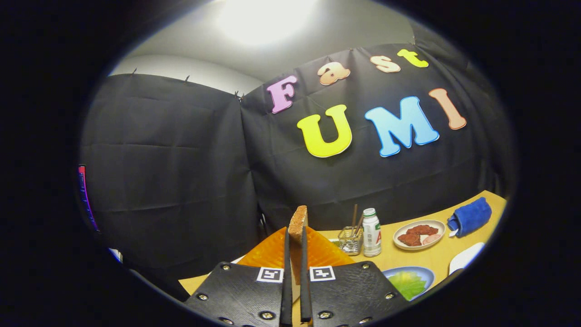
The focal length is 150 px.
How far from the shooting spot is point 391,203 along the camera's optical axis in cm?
64.9

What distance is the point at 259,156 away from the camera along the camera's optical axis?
3.696 ft

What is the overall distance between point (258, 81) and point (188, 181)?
9.069 ft

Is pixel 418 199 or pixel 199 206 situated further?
pixel 199 206

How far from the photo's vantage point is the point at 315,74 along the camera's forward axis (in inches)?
37.84

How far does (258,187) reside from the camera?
114.0 centimetres

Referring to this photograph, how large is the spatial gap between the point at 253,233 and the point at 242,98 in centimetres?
146.6

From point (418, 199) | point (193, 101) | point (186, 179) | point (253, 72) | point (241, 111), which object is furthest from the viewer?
point (253, 72)

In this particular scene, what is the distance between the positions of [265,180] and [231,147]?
402 mm

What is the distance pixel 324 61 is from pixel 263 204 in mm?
1459

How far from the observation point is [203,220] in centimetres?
73.9

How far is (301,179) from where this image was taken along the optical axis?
3.109 feet

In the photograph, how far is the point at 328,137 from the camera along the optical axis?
884mm

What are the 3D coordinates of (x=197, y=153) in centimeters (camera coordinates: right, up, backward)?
(-65.6, 11.9, -84.1)

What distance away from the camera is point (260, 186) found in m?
1.133

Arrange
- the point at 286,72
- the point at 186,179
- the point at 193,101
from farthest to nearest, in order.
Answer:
the point at 286,72 → the point at 193,101 → the point at 186,179

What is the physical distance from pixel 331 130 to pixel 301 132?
0.209 meters

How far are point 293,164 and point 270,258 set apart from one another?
90.9 cm

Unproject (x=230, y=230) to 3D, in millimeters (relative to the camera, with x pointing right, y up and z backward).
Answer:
(-432, -470, -851)

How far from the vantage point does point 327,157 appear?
2.876 ft

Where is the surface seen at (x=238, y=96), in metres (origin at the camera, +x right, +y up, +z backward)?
(-0.644, 0.957, -1.419)

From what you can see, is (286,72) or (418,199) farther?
(286,72)

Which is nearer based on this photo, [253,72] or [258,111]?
[258,111]
